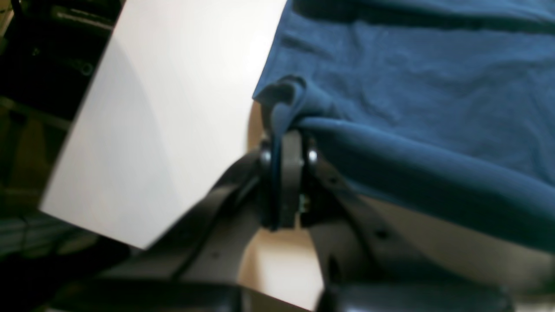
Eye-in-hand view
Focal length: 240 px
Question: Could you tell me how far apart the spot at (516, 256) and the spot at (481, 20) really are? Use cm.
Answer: 22.4 centimetres

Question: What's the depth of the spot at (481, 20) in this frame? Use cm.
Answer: Roughly 22.2 centimetres.

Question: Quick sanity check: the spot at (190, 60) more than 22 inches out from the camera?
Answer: no

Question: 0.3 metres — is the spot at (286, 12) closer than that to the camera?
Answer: yes

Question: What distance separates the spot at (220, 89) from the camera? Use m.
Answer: Maybe 0.245 metres.

